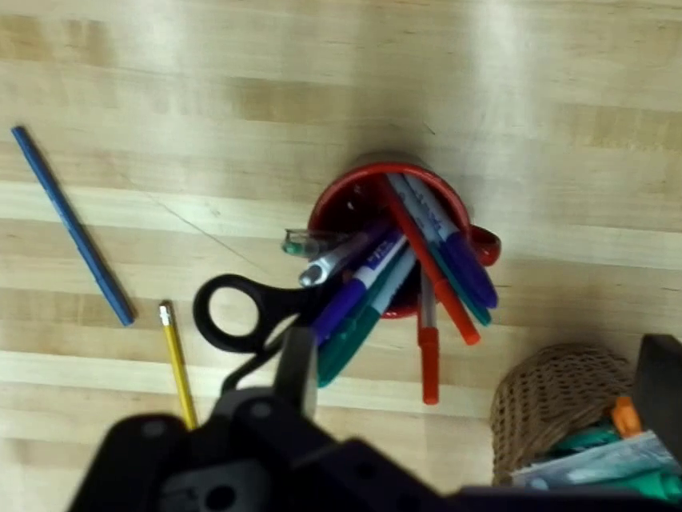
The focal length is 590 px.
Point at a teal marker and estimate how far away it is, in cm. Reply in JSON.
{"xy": [341, 349], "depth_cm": 30.4}
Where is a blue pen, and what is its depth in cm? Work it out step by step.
Location: (102, 274)
Endpoints: (14, 127), (131, 323)
Size in pixels = sqrt((131 - 14)^2 + (323 - 127)^2) = 228 px
Physical size ≈ 14.8 cm
Depth = focal length * physical size / size in pixels = 590 * 14.8 / 228 = 38.3 cm
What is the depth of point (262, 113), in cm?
37.7
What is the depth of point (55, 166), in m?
0.392
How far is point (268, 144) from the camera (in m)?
0.384
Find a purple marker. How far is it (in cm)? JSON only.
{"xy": [393, 241], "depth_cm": 34.3}
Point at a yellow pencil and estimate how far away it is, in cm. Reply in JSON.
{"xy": [166, 305], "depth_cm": 42.4}
